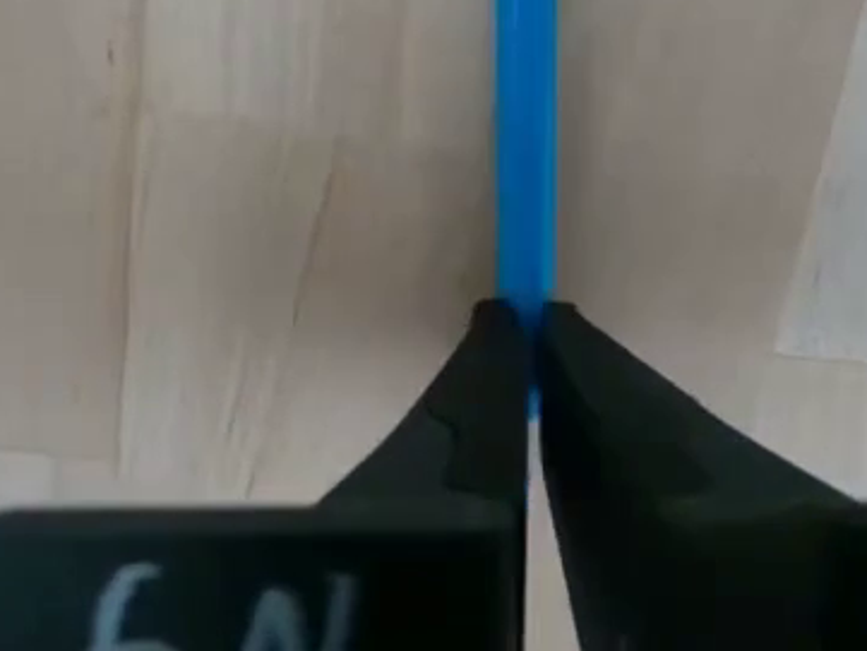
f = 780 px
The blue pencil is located 5 centimeters from the end effector's fingertips.
